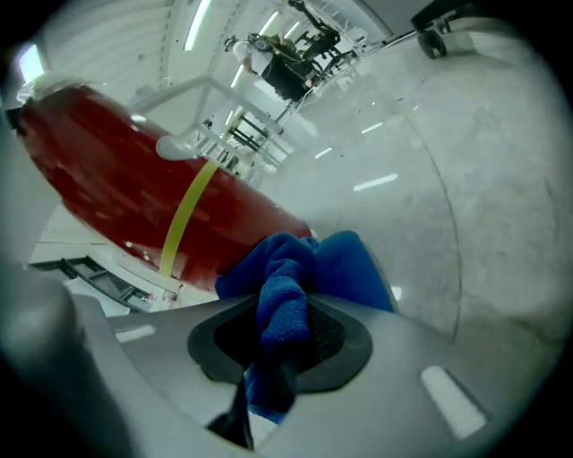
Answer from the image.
how far past the spot at (186, 119) is the spot at (237, 171), depth-wise
Report lengths in cm. -> 364.2
Find the distance between the spot at (261, 114) and the camera. Report lengths in cm. -> 84.4
In the actual world, the spot at (186, 119) is how far from the spot at (237, 171) (cm)? -> 388.1
